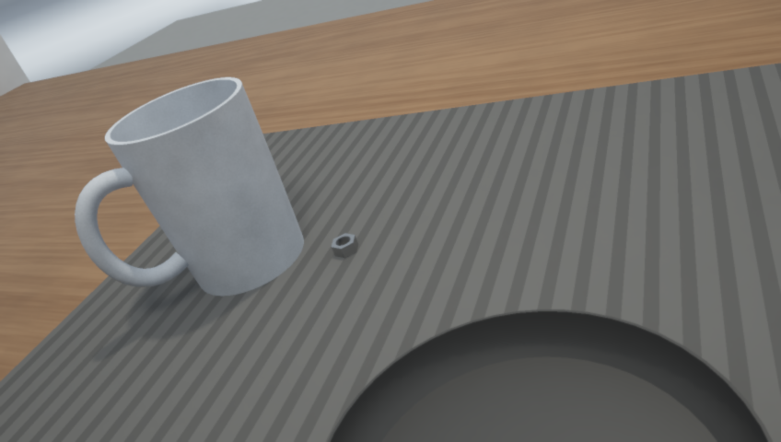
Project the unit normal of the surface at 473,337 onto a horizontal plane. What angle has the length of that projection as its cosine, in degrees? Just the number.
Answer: 16
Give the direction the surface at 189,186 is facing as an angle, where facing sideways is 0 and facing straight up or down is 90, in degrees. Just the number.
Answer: 2
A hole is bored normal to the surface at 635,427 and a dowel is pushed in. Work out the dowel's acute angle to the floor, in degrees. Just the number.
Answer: 90
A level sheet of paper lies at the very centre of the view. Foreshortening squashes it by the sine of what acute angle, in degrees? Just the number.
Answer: 30
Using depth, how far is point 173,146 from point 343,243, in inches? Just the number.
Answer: 4
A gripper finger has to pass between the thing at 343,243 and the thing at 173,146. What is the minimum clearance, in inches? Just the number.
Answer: 1
